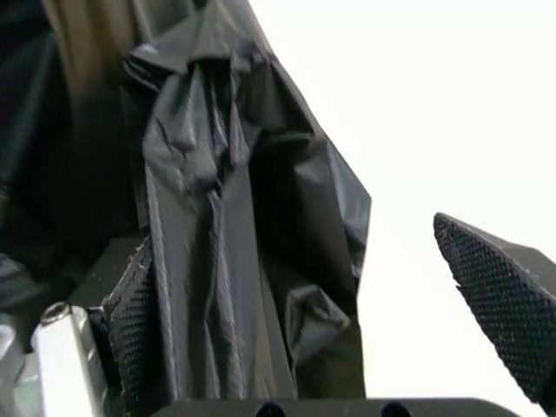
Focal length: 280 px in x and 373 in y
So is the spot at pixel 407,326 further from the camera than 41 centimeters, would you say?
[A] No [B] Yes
A
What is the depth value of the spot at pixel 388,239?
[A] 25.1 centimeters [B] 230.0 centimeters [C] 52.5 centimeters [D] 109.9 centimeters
A
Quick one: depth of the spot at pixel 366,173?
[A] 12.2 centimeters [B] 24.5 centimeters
B
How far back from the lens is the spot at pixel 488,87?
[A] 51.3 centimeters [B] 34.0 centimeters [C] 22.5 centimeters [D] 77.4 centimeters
C
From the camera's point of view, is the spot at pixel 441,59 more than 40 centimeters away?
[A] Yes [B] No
B
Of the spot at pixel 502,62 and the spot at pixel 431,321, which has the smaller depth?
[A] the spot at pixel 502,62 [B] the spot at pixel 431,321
A
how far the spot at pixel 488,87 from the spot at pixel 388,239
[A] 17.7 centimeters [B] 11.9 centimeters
B
